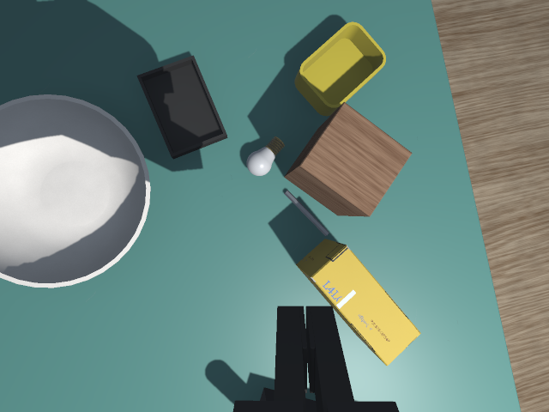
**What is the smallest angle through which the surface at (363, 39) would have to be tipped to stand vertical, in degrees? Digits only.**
1

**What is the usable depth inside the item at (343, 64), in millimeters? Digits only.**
22

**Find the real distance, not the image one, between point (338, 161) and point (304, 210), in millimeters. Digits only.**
76

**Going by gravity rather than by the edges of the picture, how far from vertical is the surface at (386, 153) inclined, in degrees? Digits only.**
90

